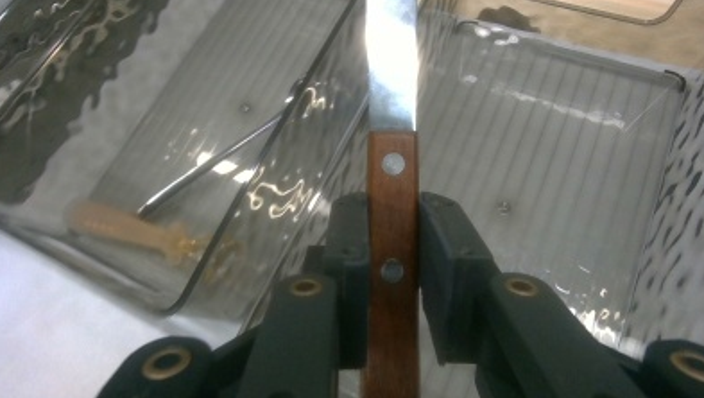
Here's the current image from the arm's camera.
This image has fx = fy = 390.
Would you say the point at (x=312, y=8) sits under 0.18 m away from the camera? nope
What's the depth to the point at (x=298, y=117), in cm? I'd estimate 19.0 cm.
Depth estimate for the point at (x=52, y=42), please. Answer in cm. The camera is 26.4 cm from the point at (x=52, y=42).
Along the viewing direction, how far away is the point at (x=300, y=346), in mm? 54 mm.
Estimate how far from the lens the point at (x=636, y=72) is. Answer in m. 0.243 m, roughly.
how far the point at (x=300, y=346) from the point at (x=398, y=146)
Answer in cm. Straight line: 5.2 cm.
